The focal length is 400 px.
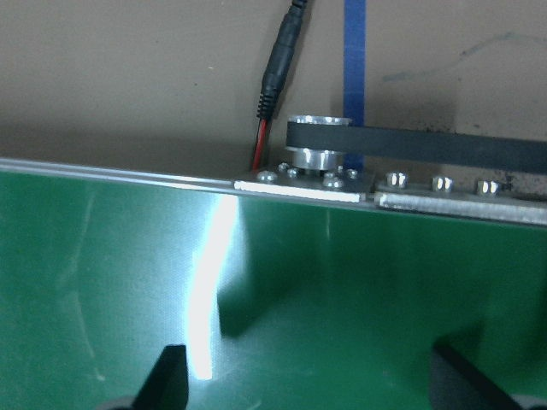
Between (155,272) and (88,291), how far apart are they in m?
0.035

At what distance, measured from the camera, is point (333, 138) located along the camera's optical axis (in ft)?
0.503

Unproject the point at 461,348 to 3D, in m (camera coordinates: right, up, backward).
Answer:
(0.062, -0.050, -0.134)

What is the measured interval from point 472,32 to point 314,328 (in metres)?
0.145

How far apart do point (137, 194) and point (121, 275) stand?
3.6 centimetres

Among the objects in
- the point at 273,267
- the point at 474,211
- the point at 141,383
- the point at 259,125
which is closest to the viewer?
the point at 474,211

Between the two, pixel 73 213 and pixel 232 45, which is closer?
pixel 73 213

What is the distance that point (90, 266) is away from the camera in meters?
0.166

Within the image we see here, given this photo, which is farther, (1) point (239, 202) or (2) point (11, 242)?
(2) point (11, 242)

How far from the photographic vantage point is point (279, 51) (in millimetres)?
189

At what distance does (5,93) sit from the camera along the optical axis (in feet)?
0.793

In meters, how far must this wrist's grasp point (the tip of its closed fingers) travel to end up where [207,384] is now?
0.043

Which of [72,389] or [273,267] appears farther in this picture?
[72,389]

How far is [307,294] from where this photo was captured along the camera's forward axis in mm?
144

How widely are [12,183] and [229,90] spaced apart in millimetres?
109

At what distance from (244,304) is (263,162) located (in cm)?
8.3

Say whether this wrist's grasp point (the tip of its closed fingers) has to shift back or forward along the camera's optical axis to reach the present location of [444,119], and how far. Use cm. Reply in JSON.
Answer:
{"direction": "forward", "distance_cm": 2.5}

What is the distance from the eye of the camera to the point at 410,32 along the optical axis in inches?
7.13

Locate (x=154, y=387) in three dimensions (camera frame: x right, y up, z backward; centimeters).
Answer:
(-3.6, -5.4, -11.4)

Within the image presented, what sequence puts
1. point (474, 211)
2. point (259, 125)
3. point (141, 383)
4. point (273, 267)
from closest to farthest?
point (474, 211) → point (273, 267) → point (141, 383) → point (259, 125)

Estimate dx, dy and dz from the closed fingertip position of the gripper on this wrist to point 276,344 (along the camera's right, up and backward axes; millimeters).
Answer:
(-12, 5, 8)

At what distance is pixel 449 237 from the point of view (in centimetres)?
12.7

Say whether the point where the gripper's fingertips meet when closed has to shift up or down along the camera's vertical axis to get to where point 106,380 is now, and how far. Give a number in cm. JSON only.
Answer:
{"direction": "down", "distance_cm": 1.9}

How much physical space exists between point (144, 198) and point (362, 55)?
0.120 metres

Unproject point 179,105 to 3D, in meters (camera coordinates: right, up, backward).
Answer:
(-0.054, 0.053, -0.216)

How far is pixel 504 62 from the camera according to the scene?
17.4cm

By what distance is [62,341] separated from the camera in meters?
0.177
